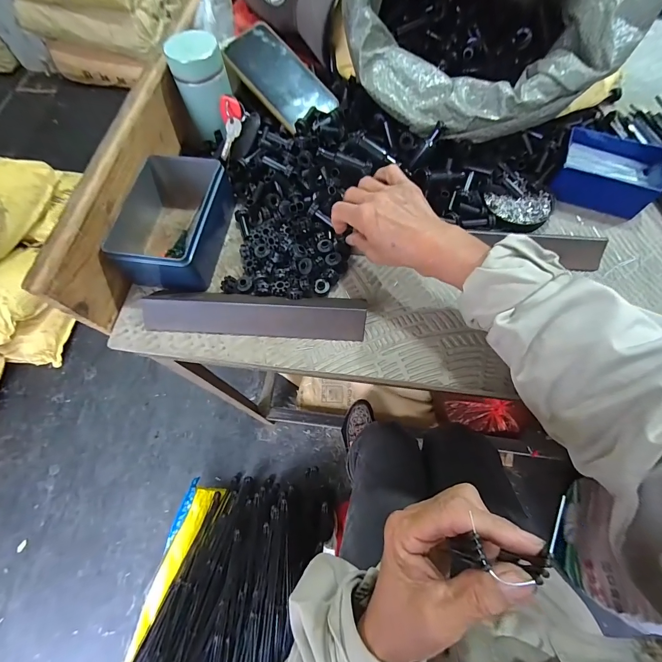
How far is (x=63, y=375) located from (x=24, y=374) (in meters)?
0.149

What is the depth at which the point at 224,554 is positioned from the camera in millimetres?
937

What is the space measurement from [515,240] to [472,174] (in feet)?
0.546

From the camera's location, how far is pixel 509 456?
102.1 centimetres

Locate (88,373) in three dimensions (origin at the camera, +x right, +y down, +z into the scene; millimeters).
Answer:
(-913, 160, 1262)

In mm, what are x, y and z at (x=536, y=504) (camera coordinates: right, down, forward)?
(591, 499, 963)

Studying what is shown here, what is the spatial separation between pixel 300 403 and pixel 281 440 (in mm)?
165

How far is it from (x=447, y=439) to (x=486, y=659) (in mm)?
296

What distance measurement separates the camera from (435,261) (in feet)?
1.001

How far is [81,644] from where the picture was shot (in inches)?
37.29

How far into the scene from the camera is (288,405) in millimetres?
1168

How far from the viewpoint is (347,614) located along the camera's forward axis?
22.7 cm

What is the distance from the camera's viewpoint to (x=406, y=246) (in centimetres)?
31.3

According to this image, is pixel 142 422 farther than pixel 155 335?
Yes

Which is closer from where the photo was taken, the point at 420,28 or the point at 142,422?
the point at 420,28

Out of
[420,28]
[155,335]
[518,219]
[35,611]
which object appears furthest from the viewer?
[35,611]

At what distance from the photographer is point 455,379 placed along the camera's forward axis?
343mm

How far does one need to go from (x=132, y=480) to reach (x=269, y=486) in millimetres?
470

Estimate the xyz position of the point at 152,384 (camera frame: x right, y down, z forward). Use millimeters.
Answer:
(-640, 192, 1201)

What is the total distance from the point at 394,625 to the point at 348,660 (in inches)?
1.97

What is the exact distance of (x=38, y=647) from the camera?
0.954 m

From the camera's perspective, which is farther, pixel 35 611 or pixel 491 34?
pixel 35 611

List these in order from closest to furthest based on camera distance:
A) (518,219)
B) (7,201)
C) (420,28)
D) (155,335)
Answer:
(155,335), (518,219), (420,28), (7,201)
